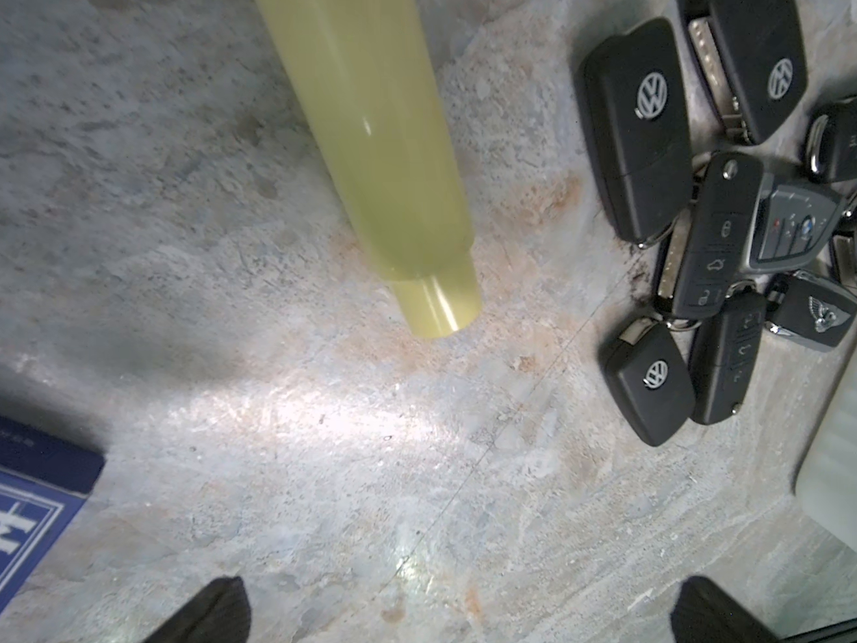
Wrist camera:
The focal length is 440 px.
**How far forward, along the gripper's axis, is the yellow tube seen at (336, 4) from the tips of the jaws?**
Roughly 4.2cm ahead of the tips.

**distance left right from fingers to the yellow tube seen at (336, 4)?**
Something like 2.3cm left.

